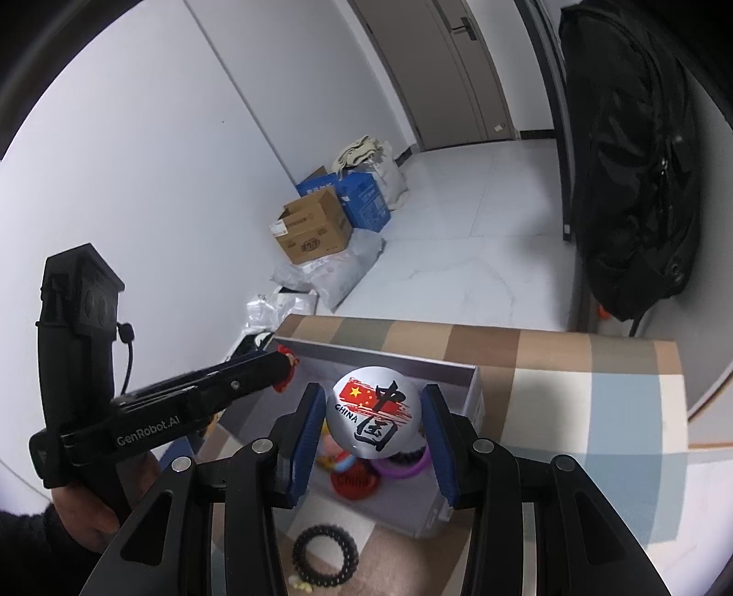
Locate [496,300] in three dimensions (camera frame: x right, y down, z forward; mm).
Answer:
(366, -53, 795)

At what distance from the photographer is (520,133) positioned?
163.3cm

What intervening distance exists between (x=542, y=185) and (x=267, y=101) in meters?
1.412

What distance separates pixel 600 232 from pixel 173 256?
1135 mm

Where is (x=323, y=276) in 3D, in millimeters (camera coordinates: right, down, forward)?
(-190, -155, 1035)

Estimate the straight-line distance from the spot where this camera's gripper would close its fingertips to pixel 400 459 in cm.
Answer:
7.1

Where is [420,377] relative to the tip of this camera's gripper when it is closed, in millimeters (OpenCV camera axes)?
(29, 2, 54)

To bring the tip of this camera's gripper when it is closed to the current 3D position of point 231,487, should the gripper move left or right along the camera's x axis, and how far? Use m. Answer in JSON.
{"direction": "left", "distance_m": 0.037}

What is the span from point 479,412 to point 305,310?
96.4cm

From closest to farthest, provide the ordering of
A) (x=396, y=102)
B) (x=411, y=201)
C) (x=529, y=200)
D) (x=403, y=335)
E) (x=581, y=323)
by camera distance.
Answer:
(x=403, y=335) → (x=581, y=323) → (x=529, y=200) → (x=411, y=201) → (x=396, y=102)

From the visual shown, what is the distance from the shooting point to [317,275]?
1.048 metres

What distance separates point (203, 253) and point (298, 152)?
0.709 meters

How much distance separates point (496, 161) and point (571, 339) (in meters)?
1.781

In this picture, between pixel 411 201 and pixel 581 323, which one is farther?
pixel 411 201

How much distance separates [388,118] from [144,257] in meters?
2.026

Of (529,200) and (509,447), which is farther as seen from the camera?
(529,200)

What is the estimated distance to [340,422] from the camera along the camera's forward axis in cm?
11.2

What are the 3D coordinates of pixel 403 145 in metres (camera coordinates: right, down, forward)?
(0.242, -1.465, 2.065)

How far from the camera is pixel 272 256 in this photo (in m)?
1.153

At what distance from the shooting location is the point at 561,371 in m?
0.177

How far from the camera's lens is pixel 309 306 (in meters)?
1.083

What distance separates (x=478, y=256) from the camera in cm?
96.0

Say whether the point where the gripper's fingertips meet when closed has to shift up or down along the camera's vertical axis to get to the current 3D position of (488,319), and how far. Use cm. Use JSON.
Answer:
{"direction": "up", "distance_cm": 3.3}

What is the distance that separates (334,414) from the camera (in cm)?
11.4

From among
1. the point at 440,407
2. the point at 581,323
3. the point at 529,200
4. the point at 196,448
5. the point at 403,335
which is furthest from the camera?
the point at 529,200

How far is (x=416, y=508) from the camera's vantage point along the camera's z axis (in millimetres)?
155

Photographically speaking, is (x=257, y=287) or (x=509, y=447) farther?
(x=257, y=287)
